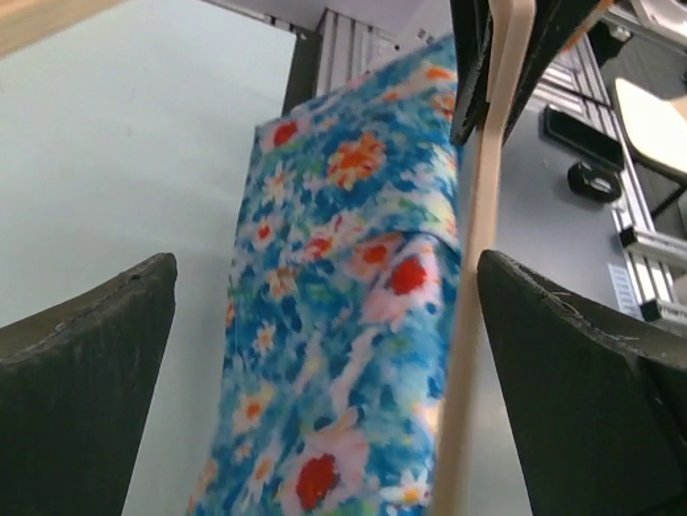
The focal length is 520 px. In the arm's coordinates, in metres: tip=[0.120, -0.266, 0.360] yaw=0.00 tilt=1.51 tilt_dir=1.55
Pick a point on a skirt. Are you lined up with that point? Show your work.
Skirt: pixel (328, 320)
Going straight down, the gripper lands at: (188, 456)
Gap right in the image ~ 0.045 m
Gap up in the image ~ 0.039 m
Image right, in the arm's axes = (cos(yaw), sin(yaw)) = (cos(0.00), sin(0.00)) = (1.000, 0.000)
Image up, in the arm's axes = (-sin(yaw), cos(yaw)) = (0.000, 1.000)
Move = gap right * image right + gap up * image up = 0.045 * (1.000, 0.000) + 0.039 * (0.000, 1.000) = (0.045, 0.039) m
New position = tip + move = (0.120, -0.266) + (0.045, 0.039) = (0.165, -0.227) m
Distance to move = sqrt(0.045**2 + 0.039**2) = 0.060 m
Lined up (within 0.02 m)? 0.060 >= 0.02, so no
